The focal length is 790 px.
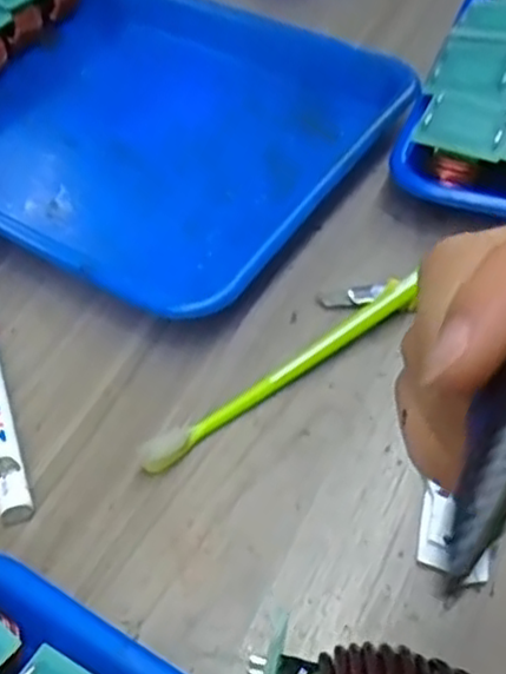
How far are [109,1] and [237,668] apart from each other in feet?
1.654

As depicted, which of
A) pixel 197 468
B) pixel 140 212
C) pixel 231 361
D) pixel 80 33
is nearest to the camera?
pixel 197 468

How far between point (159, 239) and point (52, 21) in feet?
0.822

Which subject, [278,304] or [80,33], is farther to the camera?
[80,33]

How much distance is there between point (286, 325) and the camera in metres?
0.416

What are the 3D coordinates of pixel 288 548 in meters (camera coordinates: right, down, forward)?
(0.015, 0.090, 0.333)

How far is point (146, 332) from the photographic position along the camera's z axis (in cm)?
40.4

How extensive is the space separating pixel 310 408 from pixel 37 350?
14.3 cm

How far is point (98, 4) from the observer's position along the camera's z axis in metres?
0.610

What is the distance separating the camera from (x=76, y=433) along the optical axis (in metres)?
0.365

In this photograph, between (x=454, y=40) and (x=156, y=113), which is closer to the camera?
(x=454, y=40)

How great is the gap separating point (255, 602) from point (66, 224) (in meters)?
0.251

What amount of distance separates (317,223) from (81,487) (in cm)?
20.9

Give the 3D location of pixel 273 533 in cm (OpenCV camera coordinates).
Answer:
(0.8, 8.4, 33.6)

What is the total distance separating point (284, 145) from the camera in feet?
1.649

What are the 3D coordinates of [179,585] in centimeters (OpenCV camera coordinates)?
(-3.0, 10.2, 32.0)

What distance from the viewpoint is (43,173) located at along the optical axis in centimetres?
50.2

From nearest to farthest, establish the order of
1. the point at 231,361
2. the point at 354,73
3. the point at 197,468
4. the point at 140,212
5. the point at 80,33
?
the point at 197,468 → the point at 231,361 → the point at 140,212 → the point at 354,73 → the point at 80,33

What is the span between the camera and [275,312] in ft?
1.388

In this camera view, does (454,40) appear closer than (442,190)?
No

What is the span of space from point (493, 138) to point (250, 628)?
11.10 inches

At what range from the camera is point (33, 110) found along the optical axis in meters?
0.554

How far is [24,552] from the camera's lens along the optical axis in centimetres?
32.9
